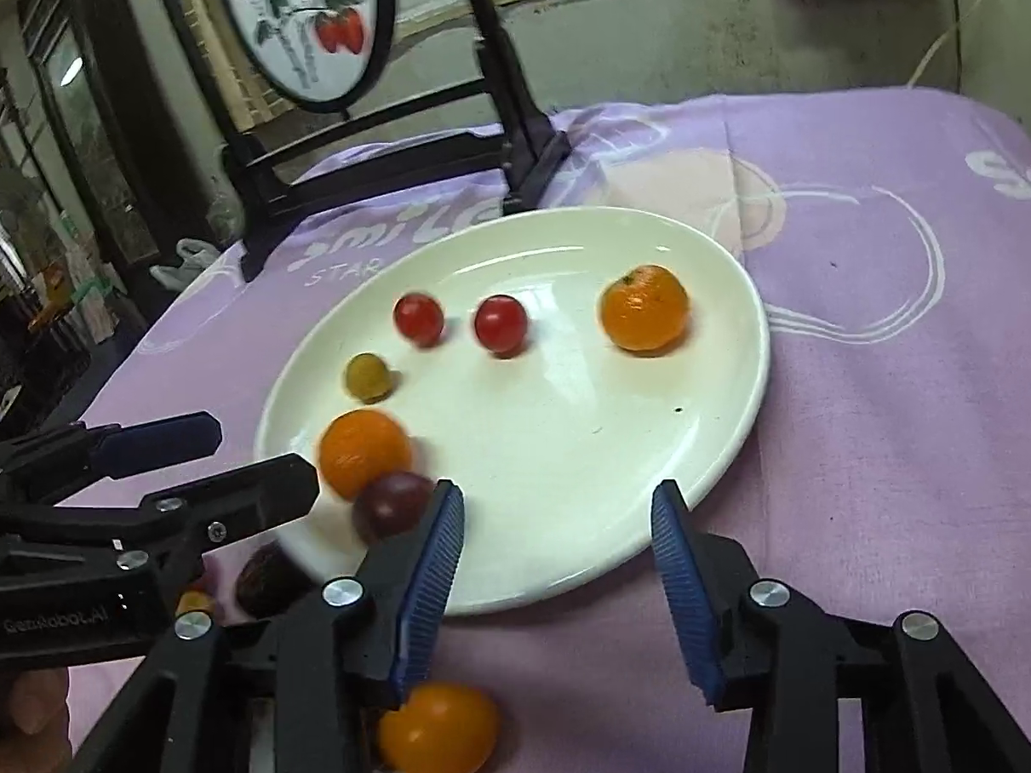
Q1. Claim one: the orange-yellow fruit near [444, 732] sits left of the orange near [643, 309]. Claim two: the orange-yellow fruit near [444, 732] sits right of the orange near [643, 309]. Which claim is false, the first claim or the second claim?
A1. the second claim

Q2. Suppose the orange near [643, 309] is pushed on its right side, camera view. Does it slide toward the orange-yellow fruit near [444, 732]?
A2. yes

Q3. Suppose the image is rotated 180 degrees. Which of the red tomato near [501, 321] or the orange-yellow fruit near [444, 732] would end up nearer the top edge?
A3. the orange-yellow fruit

